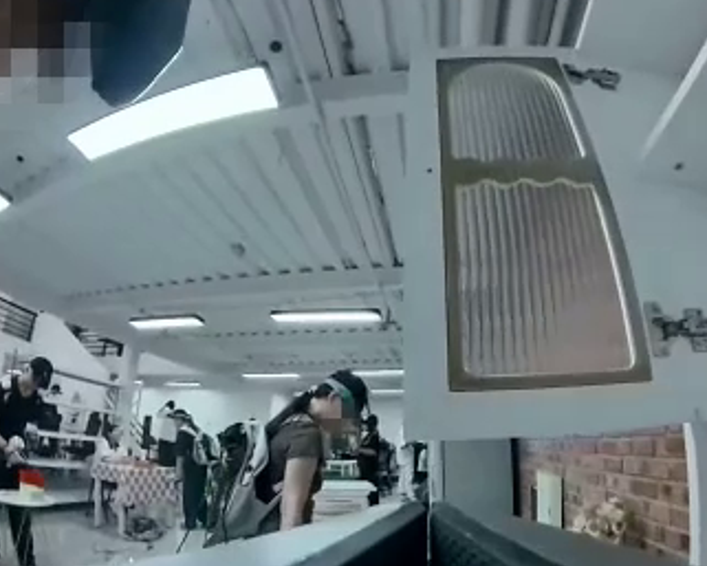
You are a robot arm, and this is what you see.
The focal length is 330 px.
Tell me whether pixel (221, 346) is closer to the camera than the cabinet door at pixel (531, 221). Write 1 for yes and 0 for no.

0

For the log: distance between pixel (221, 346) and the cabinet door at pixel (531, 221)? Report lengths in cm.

482.2cm

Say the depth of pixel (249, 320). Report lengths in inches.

166.7in

